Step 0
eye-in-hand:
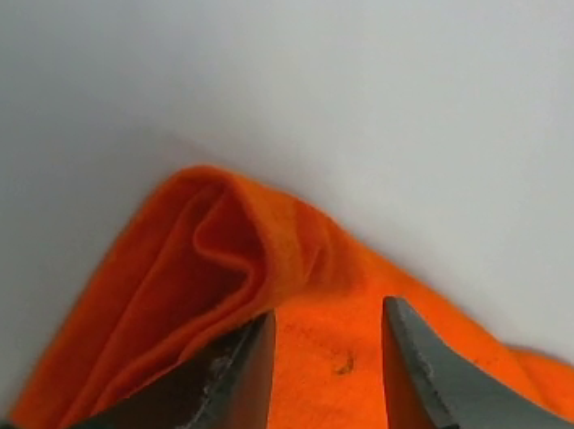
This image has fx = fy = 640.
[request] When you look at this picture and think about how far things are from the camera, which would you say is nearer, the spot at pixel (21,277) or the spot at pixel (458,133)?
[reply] the spot at pixel (21,277)
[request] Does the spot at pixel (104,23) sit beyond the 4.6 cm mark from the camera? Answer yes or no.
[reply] yes
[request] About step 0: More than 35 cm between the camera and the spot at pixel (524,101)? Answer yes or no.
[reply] no
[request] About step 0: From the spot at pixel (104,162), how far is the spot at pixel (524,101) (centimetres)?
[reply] 15 cm
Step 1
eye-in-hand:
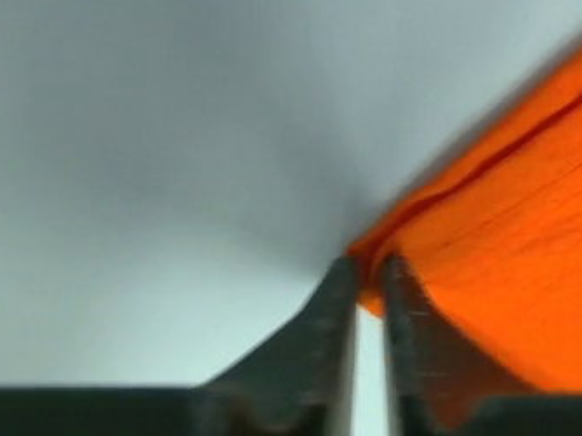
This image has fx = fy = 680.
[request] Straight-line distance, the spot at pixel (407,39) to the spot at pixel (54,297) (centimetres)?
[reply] 9 cm
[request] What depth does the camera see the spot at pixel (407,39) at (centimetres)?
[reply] 12 cm
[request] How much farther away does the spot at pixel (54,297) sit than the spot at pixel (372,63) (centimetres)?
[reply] 3 cm
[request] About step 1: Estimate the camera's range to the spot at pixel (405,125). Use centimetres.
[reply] 13 cm
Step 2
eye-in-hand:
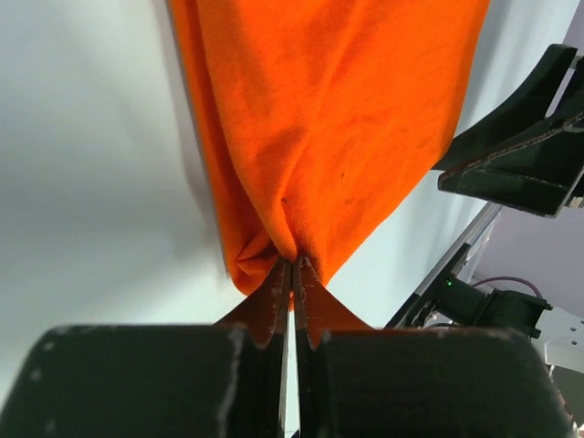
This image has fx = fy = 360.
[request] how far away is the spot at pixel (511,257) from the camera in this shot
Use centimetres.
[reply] 79 cm
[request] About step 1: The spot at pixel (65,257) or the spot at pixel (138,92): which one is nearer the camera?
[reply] the spot at pixel (138,92)
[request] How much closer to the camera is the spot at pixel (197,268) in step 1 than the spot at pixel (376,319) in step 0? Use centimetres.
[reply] 3 cm
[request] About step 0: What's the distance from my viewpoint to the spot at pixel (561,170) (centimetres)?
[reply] 26 cm
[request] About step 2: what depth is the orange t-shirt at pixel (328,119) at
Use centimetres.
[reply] 15 cm
